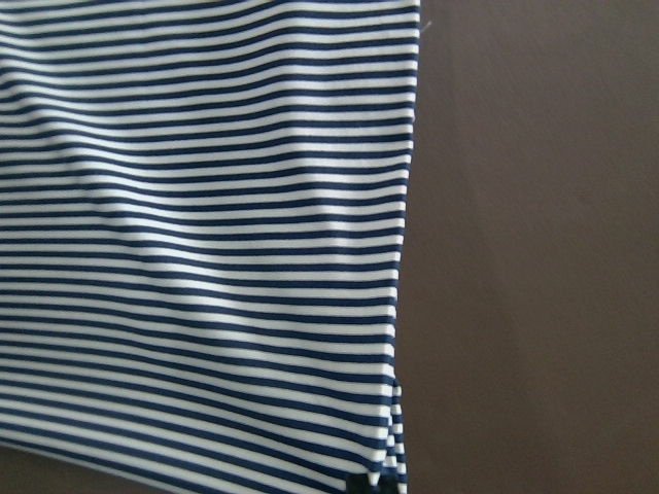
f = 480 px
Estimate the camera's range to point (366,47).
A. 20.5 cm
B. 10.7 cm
A

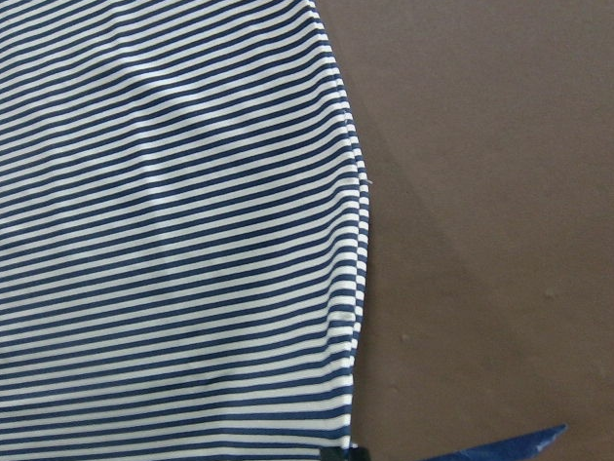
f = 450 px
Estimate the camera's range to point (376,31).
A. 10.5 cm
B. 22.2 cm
B

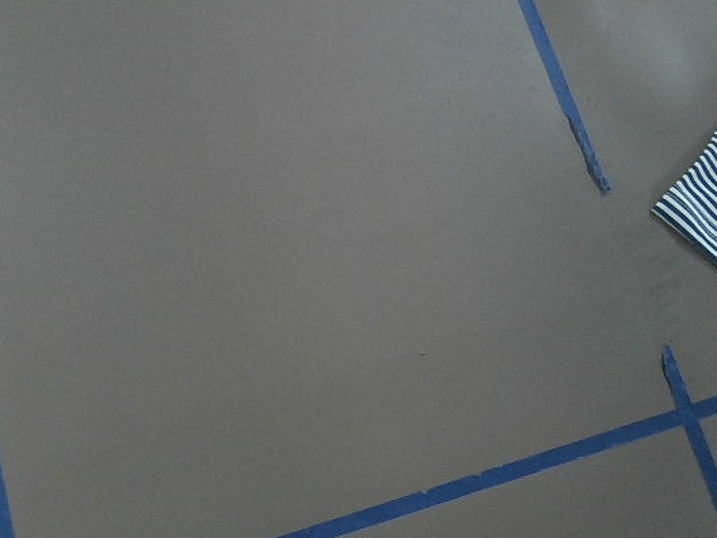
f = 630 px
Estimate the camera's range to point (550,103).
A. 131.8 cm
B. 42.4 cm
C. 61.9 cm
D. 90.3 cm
B

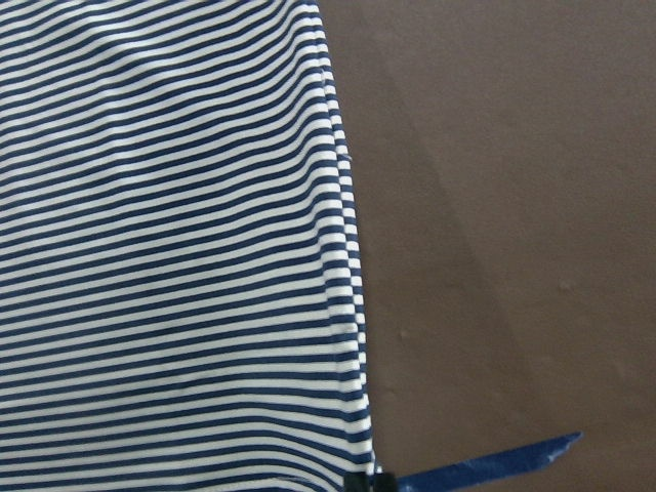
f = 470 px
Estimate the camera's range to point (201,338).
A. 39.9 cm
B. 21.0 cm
B

